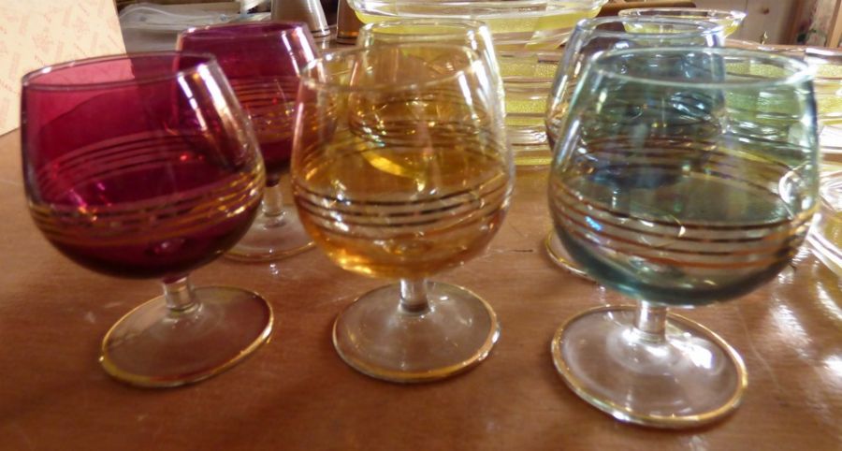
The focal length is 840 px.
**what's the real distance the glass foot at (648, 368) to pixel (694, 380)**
12 mm

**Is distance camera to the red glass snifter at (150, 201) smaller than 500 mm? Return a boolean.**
true

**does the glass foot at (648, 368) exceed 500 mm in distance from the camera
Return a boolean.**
false

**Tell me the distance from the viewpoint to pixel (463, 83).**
217 mm

